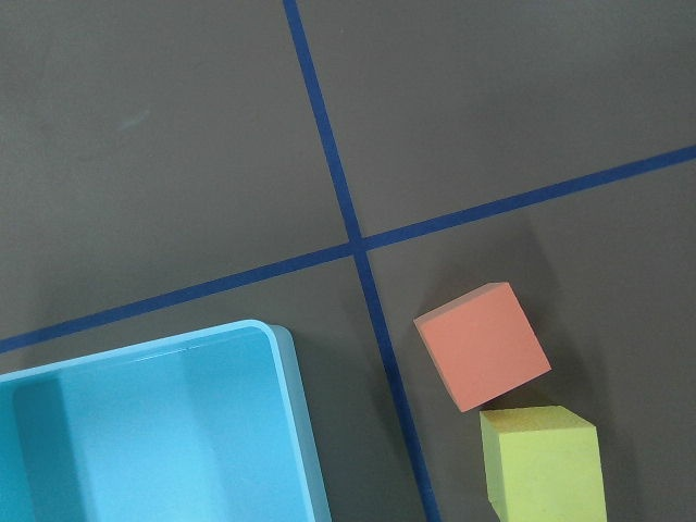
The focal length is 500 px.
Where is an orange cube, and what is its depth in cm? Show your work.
Pixel: (481, 346)
Edge pixels: (436, 368), (528, 322)
Size in the image = sqrt((528 - 436)^2 + (368 - 322)^2) = 103 px
Physical size: about 6.4 cm
Distance from the camera = focal length * physical size / size in the image = 500 * 6.4 / 103 = 31.1 cm
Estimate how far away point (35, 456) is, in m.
0.379
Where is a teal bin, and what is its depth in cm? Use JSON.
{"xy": [152, 434], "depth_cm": 37.6}
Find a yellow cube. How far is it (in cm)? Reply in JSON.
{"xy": [545, 463], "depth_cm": 30.7}
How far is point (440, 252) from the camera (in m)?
0.375
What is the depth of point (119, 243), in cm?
38.7
